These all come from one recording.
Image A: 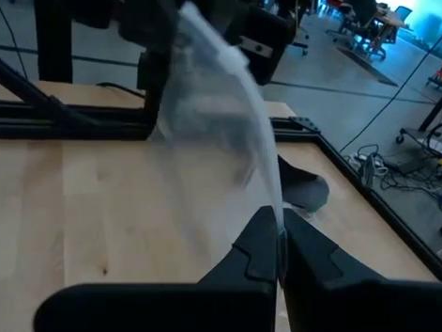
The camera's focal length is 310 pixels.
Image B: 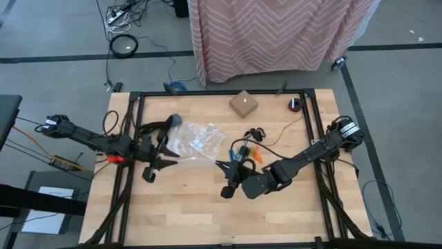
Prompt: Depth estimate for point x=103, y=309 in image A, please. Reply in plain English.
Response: That's 38 mm.

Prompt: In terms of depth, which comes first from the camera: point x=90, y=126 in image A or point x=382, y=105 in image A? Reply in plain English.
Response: Should be point x=90, y=126 in image A.

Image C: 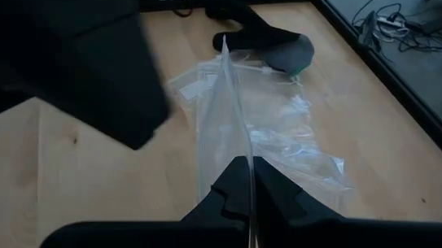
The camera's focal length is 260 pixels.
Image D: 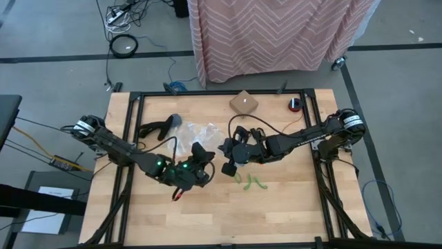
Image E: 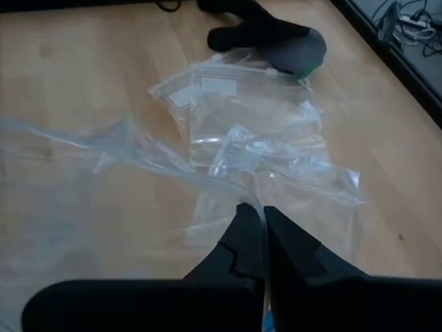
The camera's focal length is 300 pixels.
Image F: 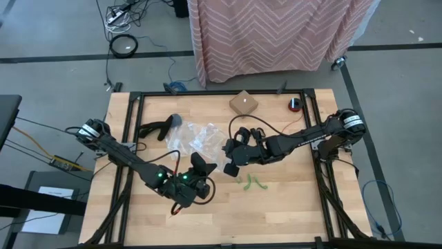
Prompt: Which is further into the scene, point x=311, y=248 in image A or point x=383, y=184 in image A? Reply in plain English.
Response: point x=383, y=184 in image A

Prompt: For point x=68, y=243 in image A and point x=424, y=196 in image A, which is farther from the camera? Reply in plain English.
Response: Point x=424, y=196 in image A, I'd say.

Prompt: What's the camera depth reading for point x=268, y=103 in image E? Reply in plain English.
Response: Around 375 mm.

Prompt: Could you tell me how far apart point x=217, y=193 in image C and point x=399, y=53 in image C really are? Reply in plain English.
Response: About 2172 mm.

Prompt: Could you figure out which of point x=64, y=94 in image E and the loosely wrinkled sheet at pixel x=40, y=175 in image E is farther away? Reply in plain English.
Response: Point x=64, y=94 in image E, it's more distant.

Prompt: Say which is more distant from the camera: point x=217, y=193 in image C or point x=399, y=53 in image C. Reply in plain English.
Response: That would be point x=399, y=53 in image C.

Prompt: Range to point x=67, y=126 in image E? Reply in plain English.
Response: Around 320 mm.

